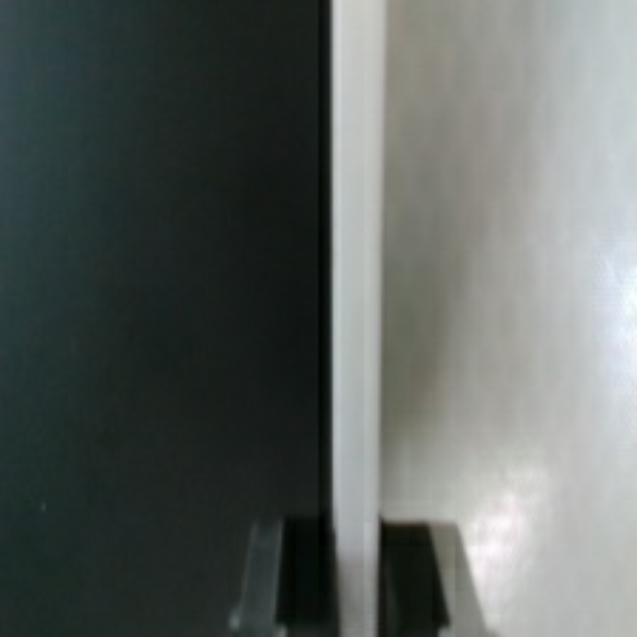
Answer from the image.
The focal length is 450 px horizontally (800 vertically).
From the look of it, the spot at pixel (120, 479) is 0.105 m from the camera.
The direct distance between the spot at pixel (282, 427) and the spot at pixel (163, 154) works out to 0.042 m.
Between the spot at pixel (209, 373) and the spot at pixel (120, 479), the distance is 0.026 m.
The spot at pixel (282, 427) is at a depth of 0.103 m.
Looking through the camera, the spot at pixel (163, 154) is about 0.095 m away.
